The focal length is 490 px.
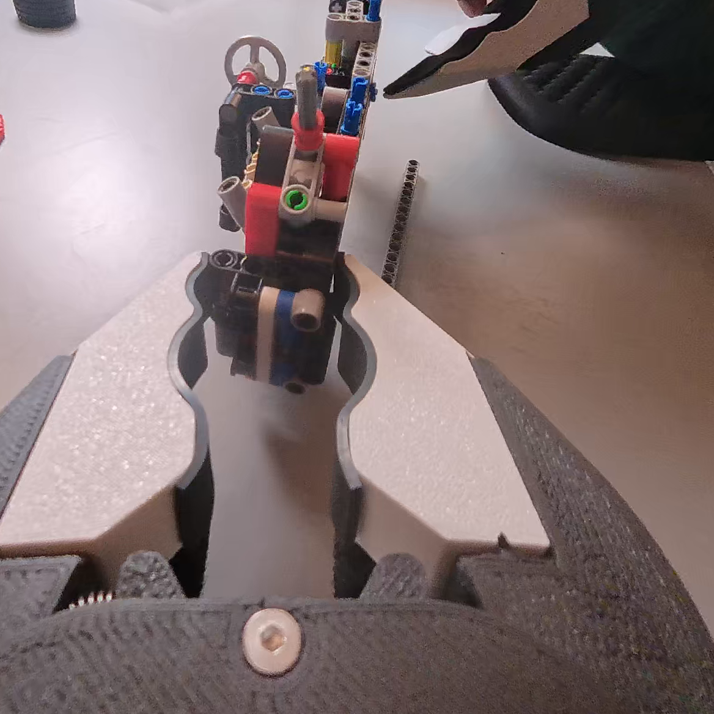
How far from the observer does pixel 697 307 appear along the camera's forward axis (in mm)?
292

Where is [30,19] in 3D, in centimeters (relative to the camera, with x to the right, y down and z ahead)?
(-24.5, -25.3, 30.7)

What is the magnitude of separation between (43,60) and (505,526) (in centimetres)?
39.3

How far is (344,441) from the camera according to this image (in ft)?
0.261

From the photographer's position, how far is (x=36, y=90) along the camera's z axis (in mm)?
269

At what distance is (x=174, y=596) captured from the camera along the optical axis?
57 mm

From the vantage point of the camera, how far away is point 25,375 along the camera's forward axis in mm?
171

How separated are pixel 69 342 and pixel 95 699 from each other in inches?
6.69

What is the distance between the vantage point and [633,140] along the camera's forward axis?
37.1cm

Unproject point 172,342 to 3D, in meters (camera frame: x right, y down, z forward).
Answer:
(-0.037, -0.003, 0.093)

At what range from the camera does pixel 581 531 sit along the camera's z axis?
0.074 m

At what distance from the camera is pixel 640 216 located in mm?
335

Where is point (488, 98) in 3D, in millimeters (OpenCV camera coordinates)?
(99, -207, 390)

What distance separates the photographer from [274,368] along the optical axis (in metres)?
0.136
